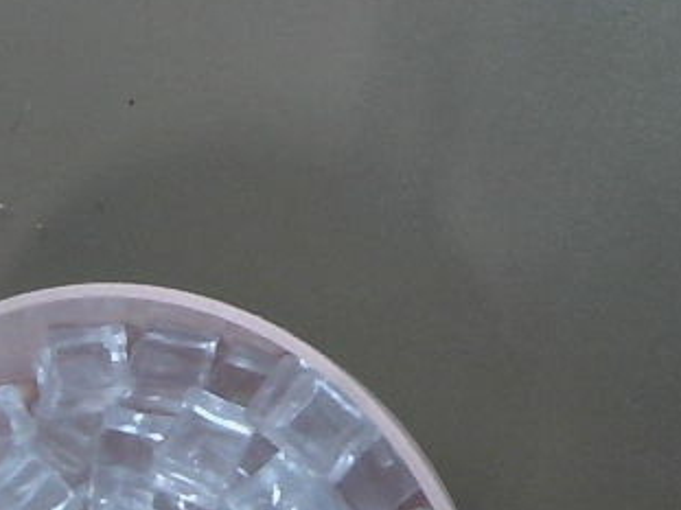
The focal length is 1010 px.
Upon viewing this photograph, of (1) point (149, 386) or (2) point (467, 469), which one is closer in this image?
(1) point (149, 386)

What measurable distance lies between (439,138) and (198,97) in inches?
3.56

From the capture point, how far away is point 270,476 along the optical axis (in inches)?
11.30

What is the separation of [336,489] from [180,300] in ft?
0.220

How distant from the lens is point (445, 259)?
0.341m

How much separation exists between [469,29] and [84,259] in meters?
0.162

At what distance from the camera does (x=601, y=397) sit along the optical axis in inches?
12.84

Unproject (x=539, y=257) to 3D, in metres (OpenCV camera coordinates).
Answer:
(0.066, 0.001, 0.333)

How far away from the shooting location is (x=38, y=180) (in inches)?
15.13

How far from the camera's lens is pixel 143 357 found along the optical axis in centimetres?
30.4

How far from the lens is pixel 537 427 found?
1.086 feet

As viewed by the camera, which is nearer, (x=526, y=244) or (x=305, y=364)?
(x=305, y=364)

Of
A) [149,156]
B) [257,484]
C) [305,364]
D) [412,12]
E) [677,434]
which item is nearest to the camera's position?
[305,364]

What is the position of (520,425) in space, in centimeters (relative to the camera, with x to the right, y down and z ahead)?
(5.9, 5.5, 33.3)

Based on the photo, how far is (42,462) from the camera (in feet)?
1.015

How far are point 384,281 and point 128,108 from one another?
116mm

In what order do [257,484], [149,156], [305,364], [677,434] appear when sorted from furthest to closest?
[149,156] > [677,434] > [257,484] > [305,364]

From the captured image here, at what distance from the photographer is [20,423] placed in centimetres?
31.2

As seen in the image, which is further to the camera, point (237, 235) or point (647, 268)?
point (237, 235)

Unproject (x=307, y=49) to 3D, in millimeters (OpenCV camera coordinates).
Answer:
(-12, -73, 358)

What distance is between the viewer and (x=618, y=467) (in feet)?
1.063

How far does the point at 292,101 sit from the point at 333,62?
0.80 inches

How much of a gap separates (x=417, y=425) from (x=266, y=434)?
0.246 ft
